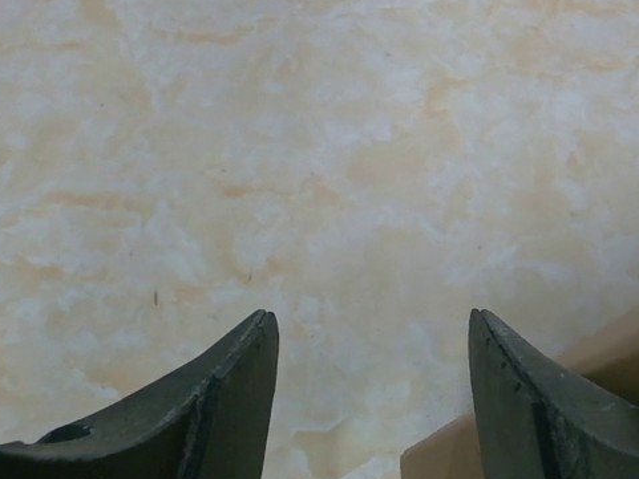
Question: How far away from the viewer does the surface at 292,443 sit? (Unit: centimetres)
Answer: approximately 30.1 centimetres

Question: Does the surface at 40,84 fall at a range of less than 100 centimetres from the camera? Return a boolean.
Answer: true

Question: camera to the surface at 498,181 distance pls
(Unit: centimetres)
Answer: approximately 35.5 centimetres

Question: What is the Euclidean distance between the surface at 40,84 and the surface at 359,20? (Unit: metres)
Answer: approximately 0.231 metres

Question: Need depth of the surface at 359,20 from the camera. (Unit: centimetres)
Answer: approximately 42.2 centimetres

